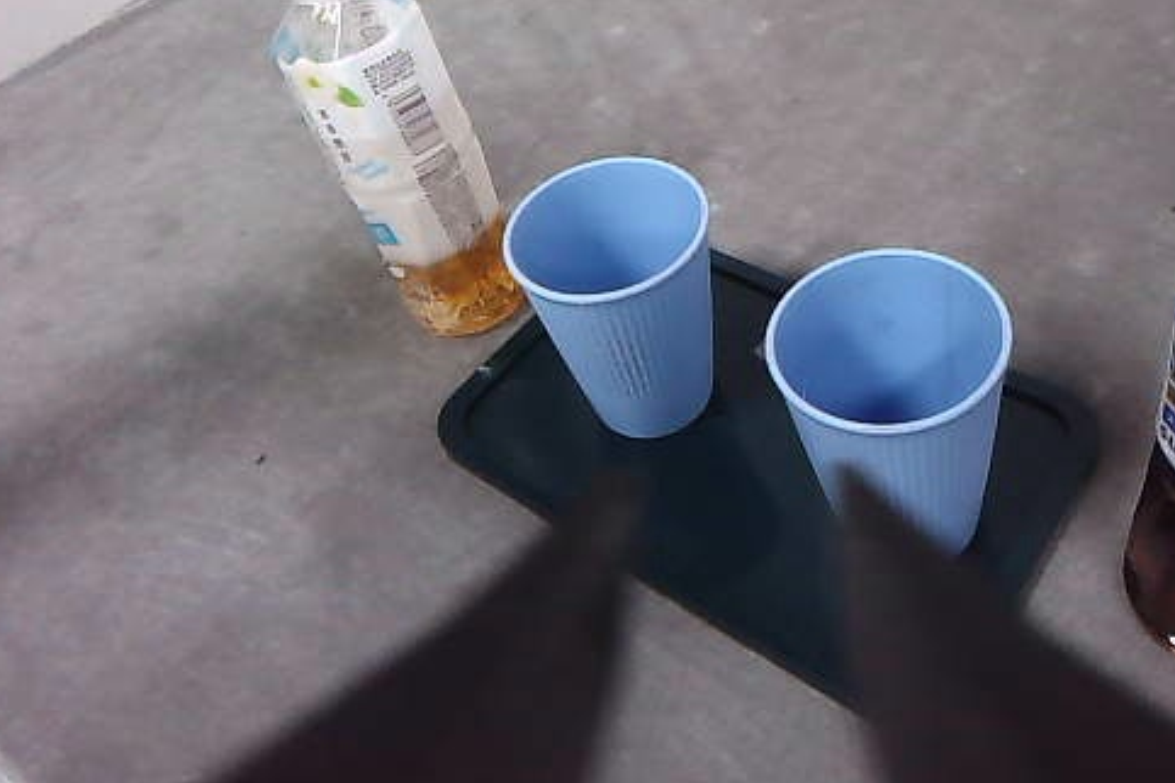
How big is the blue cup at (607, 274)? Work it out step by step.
Physical span ≈ 11.8 cm
Endpoints: (602, 159), (615, 428)
Apparent span = √((615 - 602)² + (428 - 159)²) = 269 px
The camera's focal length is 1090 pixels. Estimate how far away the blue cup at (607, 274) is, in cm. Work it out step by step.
Depth = focal length · physical span / apparent span = 1090 · 11.8 / 269 = 47.8 cm
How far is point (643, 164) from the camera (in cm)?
45.7
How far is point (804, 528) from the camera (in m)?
0.440
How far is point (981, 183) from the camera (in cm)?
57.0
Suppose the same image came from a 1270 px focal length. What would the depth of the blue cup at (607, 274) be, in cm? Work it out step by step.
Depth = focal length · physical span / apparent span = 1270 · 11.8 / 269 = 55.7 cm
